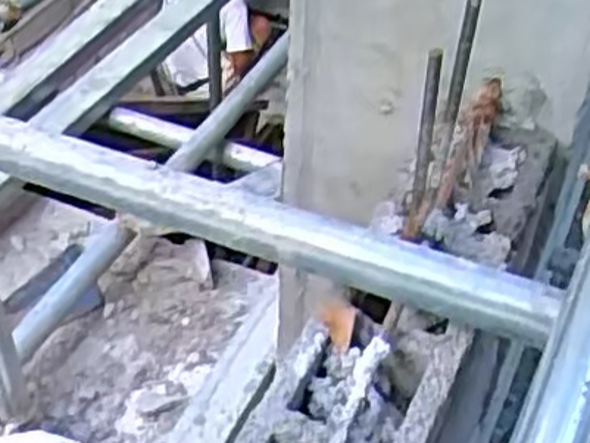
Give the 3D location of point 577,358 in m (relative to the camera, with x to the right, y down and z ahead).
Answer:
(0.173, 0.084, 0.572)

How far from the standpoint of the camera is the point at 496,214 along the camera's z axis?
845 millimetres

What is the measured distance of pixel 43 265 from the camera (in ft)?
5.81

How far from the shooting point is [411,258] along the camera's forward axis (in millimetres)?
719

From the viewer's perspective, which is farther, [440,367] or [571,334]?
[440,367]

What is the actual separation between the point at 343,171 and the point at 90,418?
1.990ft

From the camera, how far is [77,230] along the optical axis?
1.79m

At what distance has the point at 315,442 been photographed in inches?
26.23

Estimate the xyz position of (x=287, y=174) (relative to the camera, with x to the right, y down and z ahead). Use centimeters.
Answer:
(-0.9, -5.9, 119.6)

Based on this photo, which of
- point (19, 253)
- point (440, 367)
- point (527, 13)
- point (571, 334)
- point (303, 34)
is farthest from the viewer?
point (19, 253)

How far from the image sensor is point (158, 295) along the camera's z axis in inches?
65.39

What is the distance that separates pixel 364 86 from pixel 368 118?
4.5cm

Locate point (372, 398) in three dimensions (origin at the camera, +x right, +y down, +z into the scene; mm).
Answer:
(60, 136, 725)

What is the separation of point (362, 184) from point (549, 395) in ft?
1.96

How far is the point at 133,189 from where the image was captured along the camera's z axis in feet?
2.55

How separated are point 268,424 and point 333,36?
473 mm

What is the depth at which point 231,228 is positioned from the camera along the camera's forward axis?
2.493 feet

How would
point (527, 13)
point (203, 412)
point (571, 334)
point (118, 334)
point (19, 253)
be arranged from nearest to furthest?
point (571, 334)
point (527, 13)
point (203, 412)
point (118, 334)
point (19, 253)

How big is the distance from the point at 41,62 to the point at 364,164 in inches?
43.18

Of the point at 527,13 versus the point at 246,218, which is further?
the point at 527,13

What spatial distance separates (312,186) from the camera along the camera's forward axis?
1185 millimetres

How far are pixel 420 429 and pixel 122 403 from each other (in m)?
0.88

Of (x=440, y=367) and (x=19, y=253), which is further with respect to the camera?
(x=19, y=253)
